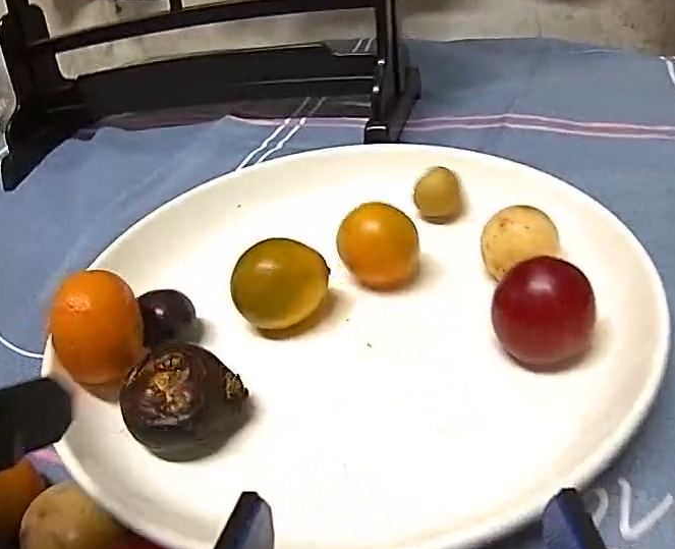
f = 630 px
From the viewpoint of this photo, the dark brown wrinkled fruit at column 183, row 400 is 215 mm away.
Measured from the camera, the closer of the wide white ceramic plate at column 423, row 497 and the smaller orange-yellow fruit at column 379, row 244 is the wide white ceramic plate.
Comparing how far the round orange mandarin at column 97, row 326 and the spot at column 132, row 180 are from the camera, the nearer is the round orange mandarin at column 97, row 326.
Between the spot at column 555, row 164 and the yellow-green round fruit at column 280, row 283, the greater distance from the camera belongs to the spot at column 555, row 164.
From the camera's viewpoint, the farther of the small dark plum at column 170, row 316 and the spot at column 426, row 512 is the small dark plum at column 170, row 316.
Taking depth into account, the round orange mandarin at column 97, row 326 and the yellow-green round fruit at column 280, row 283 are 77 mm apart.
